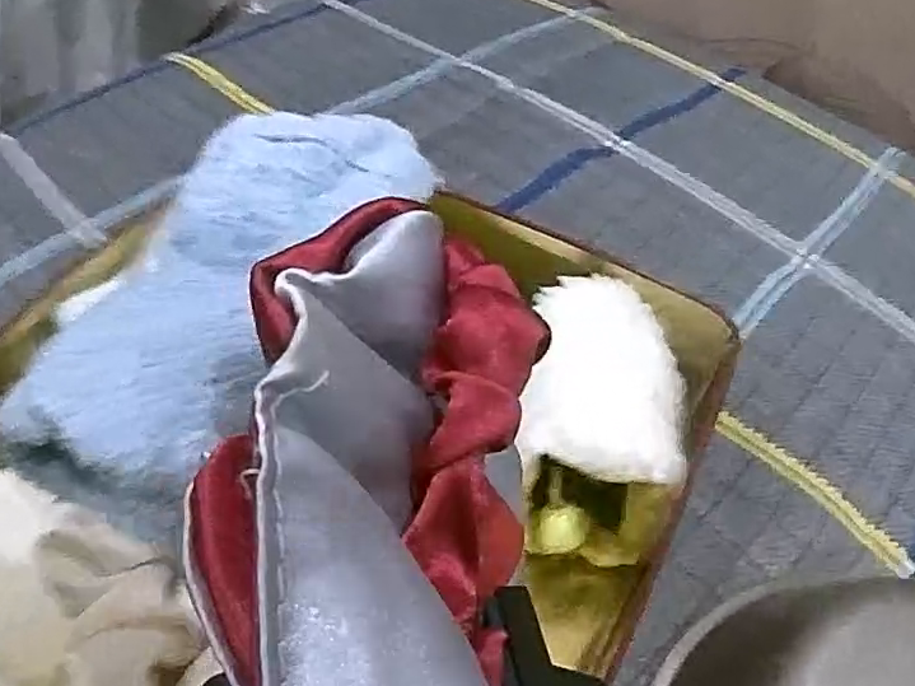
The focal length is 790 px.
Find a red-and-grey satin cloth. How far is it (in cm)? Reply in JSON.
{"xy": [356, 531], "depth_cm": 8.5}
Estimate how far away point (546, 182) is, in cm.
32.9
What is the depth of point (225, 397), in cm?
14.5
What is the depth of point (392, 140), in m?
0.18
